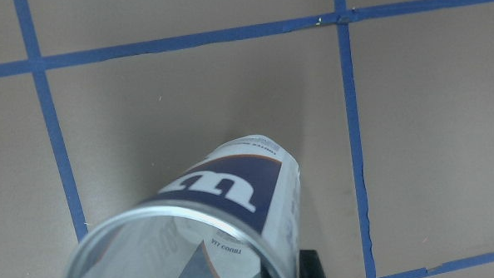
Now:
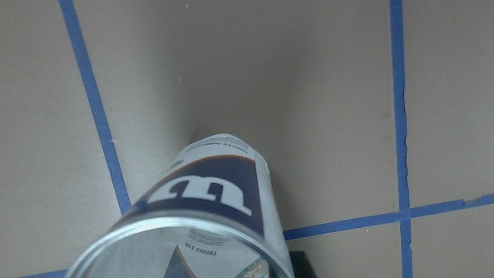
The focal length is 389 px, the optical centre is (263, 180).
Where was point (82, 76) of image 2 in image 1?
[58, 163]
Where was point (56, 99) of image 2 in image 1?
[31, 186]
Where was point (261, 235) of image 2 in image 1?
moved
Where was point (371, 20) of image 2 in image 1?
[329, 108]
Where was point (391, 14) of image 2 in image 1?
[346, 103]
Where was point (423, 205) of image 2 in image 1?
[389, 274]
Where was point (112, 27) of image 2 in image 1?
[89, 118]
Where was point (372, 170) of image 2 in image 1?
[339, 243]
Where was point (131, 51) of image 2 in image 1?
[107, 139]
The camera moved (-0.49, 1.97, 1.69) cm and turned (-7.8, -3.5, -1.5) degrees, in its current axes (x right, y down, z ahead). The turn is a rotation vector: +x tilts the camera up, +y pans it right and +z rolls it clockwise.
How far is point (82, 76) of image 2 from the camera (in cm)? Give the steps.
Same point in image 1: (58, 163)
Lens distortion: small
Corrected for the turn = (58, 163) rotated by (7.8, 3.5, 1.5) degrees = (86, 106)
Parallax in y = 106 - 76 = 30 px
Pixels from centre = 106 - 180 = -74 px
Depth = (focal length · move down - pixels from centre · move ahead) / parallax = (389 · 1.97 - (-74) · 1.69) / 30 = (766.33 - (-125.06)) / 30 = 891.39 / 30 = 29.7 cm
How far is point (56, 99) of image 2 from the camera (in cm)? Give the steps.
Same point in image 1: (31, 186)
Lens distortion: small
Corrected for the turn = (31, 186) rotated by (7.8, 3.5, 1.5) degrees = (61, 128)
Parallax in y = 128 - 99 = 29 px
Pixels from centre = 128 - 180 = -52 px
Depth = (focal length · move down - pixels from centre · move ahead) / parallax = (389 · 1.97 - (-52) · 1.69) / 29 = (766.33 - (-87.88)) / 29 = 854.21 / 29 = 29.5 cm
